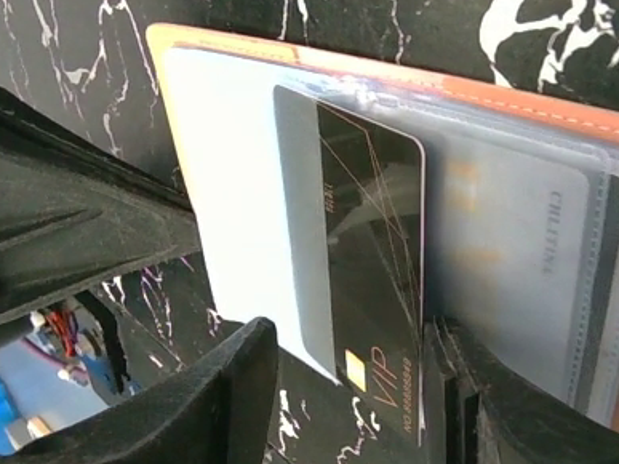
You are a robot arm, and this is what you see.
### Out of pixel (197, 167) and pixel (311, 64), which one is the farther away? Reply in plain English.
That would be pixel (197, 167).

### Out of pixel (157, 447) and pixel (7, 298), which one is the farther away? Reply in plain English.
That would be pixel (7, 298).

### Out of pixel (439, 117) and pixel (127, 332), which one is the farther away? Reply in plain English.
That would be pixel (127, 332).

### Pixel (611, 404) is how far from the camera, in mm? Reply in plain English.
Estimated at 118 millimetres.

